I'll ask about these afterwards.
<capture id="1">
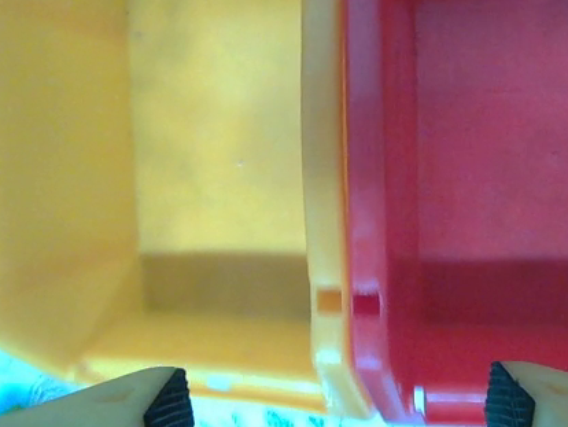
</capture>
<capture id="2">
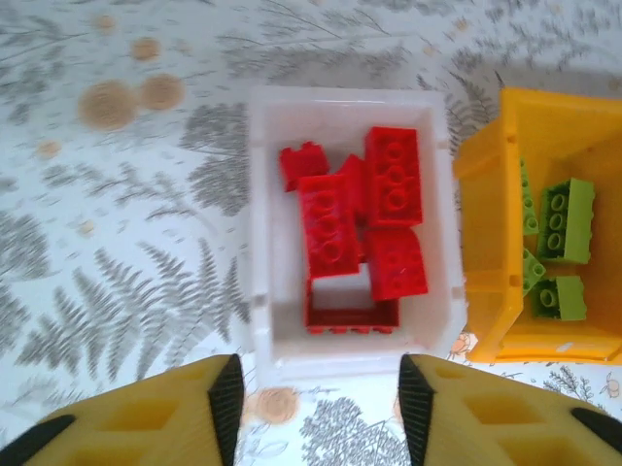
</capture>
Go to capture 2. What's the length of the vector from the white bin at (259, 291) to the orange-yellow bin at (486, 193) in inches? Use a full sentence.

In the real scene, the white bin at (259, 291) and the orange-yellow bin at (486, 193) are separated by 6.8 in, point to point.

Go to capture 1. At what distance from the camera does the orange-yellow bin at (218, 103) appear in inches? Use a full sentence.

The range from the camera to the orange-yellow bin at (218, 103) is 8.7 in.

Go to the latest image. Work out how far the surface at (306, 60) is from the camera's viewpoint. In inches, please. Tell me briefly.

The surface at (306, 60) sits 12.3 in from the camera.

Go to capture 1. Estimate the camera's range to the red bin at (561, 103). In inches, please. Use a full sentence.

The red bin at (561, 103) is at a depth of 7.1 in.

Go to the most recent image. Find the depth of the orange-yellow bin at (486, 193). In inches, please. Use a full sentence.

The z-distance from the camera to the orange-yellow bin at (486, 193) is 10.4 in.

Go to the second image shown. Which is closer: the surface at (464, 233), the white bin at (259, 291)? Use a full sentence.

When the surface at (464, 233) and the white bin at (259, 291) are compared by distance to the camera, the closer is the white bin at (259, 291).

